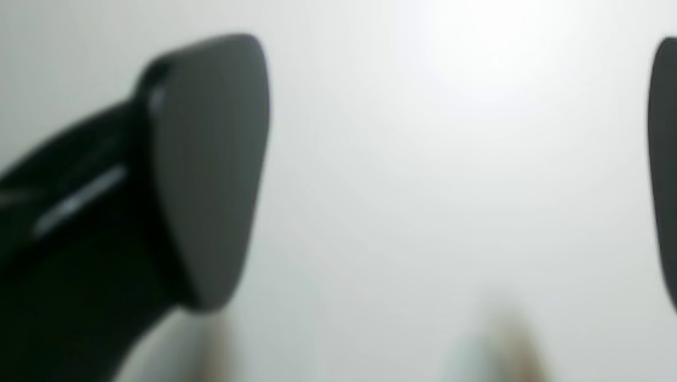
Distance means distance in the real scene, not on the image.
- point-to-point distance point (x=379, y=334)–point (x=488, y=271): 3.3 centimetres.
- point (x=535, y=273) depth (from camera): 17.5 centimetres.
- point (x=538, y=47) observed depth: 19.0 centimetres.
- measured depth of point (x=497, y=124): 18.6 centimetres.
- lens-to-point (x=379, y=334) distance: 17.7 centimetres.
